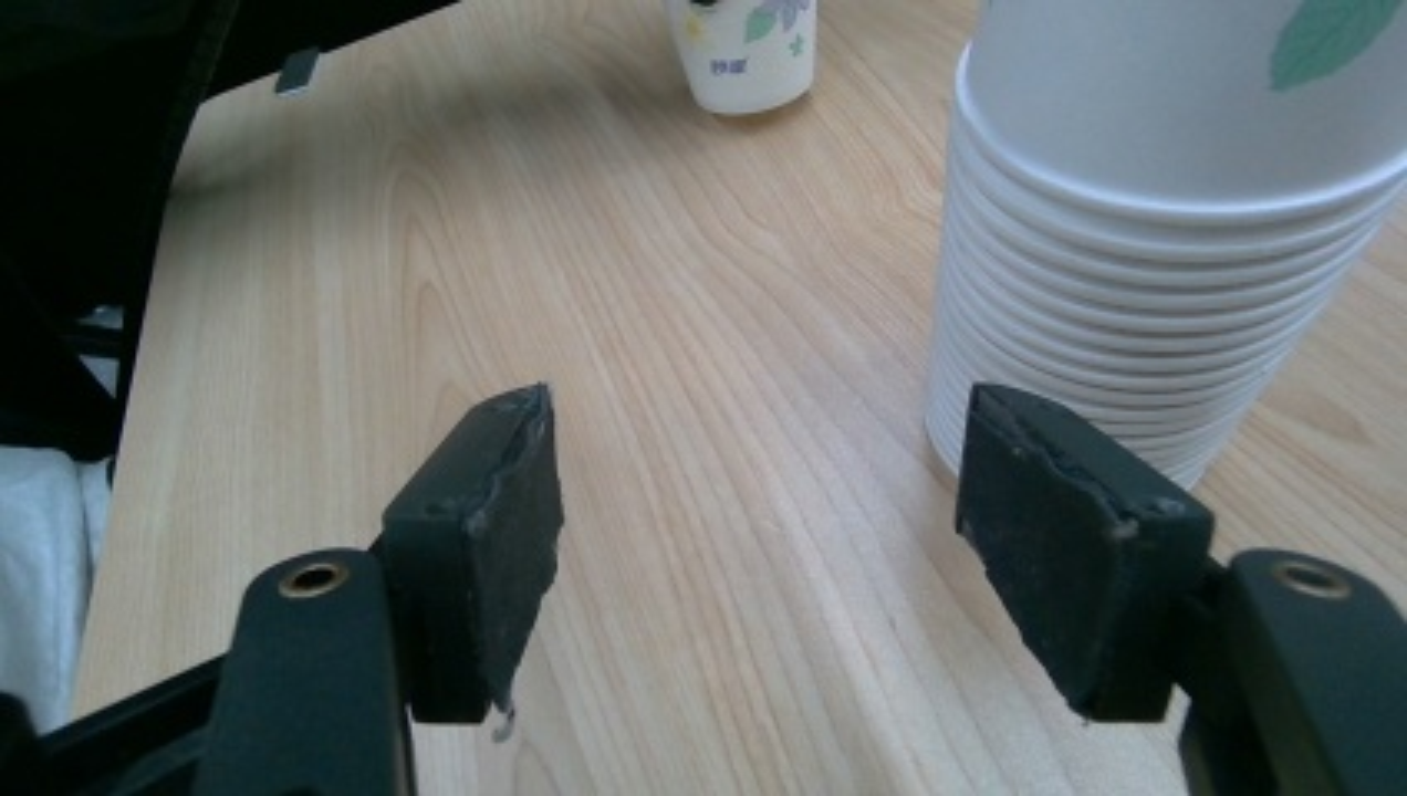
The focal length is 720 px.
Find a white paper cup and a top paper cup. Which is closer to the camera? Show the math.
White paper cup: at (744, 41), depth: about 27.3 cm
Top paper cup: at (1179, 107), depth: about 9.7 cm
Depths: 9.7 < 27.3
Answer: top paper cup
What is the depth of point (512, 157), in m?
0.334
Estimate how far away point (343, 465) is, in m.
0.241
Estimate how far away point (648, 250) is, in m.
0.277
